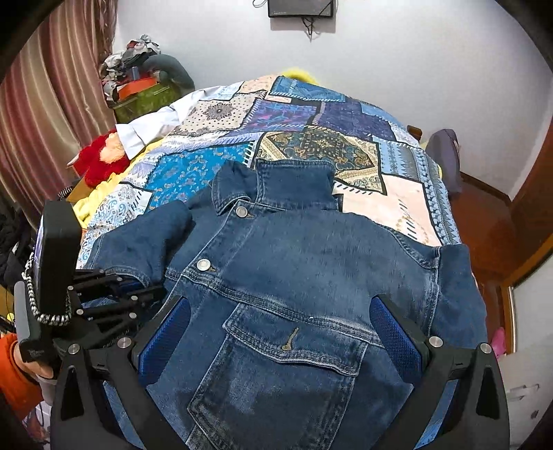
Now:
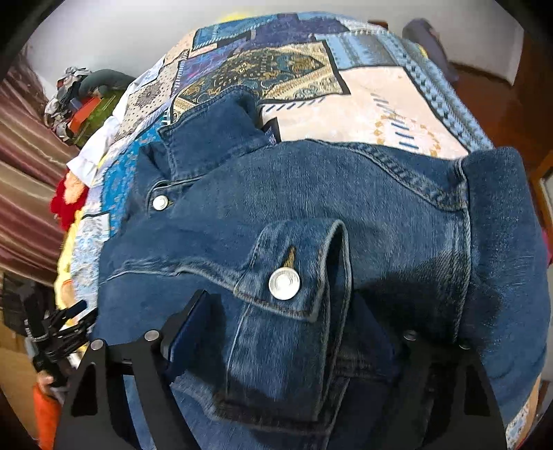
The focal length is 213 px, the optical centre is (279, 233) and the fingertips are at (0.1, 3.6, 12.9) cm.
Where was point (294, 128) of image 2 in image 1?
[352, 205]
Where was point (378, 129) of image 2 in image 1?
[398, 223]
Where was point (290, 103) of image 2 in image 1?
[351, 187]
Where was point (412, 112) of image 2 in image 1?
[419, 218]
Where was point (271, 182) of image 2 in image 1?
[341, 231]
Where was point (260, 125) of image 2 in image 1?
[332, 194]
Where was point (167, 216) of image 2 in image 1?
[248, 224]
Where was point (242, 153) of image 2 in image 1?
[321, 207]
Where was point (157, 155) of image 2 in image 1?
[238, 174]
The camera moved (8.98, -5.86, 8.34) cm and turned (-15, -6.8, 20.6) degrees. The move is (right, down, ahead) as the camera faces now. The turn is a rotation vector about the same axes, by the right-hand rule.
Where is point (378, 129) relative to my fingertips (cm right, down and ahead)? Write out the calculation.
Same point in image 1: (398, 223)
Lens distortion: too large to triangulate
Depth by eye ≈ 13.6 cm
Right of the camera ≈ 7.6 cm
Down from the camera ≈ -7.9 cm
Offset = (right, down, depth) - fingertips = (7.6, -7.9, 13.6) - (0.1, 3.6, 12.9) = (7.5, -11.5, 0.7) cm
Between the fingers? no
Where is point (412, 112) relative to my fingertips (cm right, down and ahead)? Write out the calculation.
Same point in image 1: (419, 218)
Lens distortion: too large to triangulate
Depth by eye ≈ 14.7 cm
Right of the camera ≈ 12.6 cm
Down from the camera ≈ -11.4 cm
Offset = (right, down, depth) - fingertips = (12.6, -11.4, 14.7) - (0.1, 3.6, 12.9) = (12.5, -15.0, 1.8) cm
Between the fingers? no
